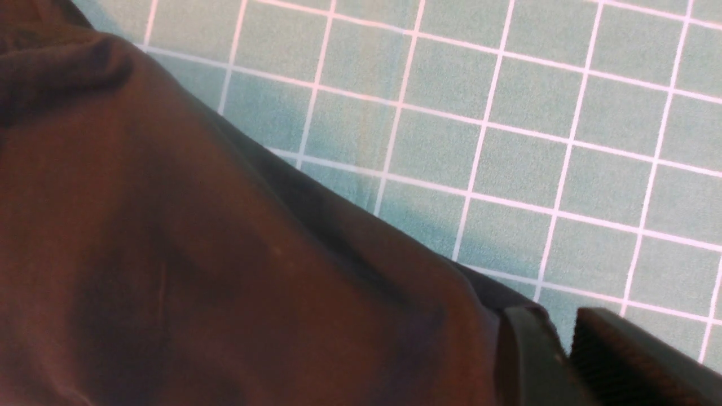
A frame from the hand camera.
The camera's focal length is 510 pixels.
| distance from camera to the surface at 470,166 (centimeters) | 28.1 |
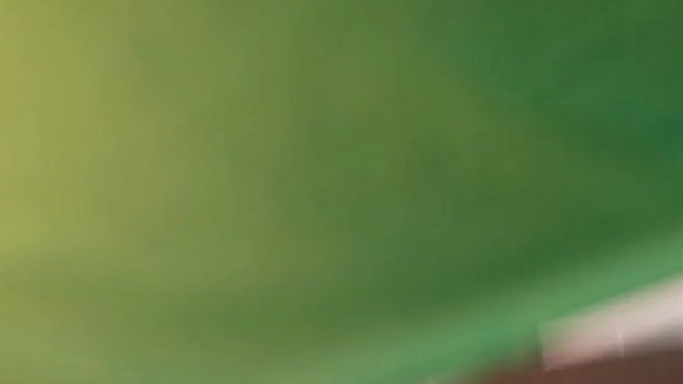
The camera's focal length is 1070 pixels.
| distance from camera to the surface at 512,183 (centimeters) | 72.1 |
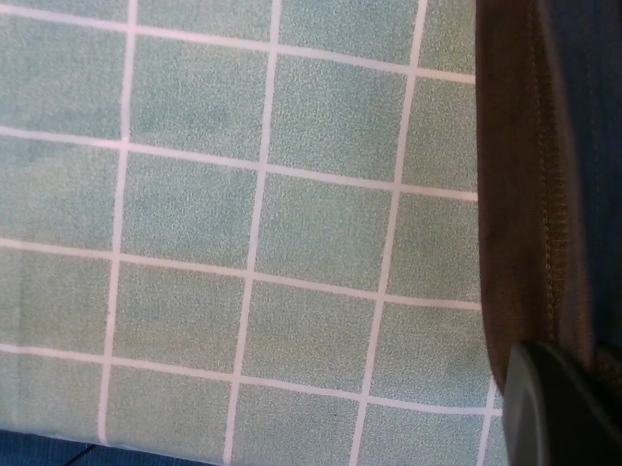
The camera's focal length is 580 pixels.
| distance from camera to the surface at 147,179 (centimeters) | 20.9 |
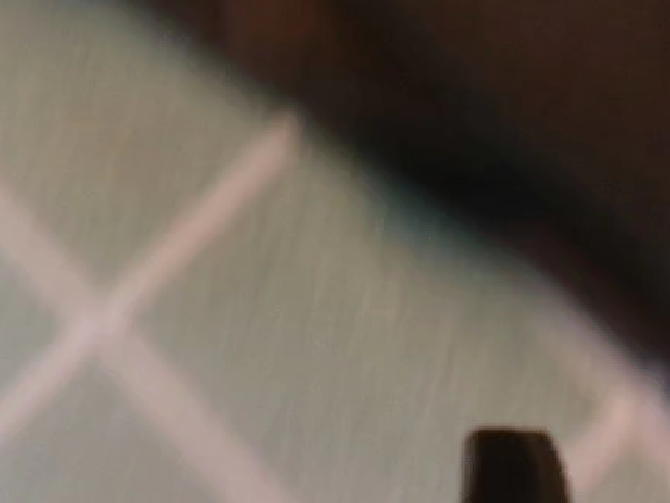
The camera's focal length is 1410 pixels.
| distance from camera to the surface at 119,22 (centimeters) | 15.5 |
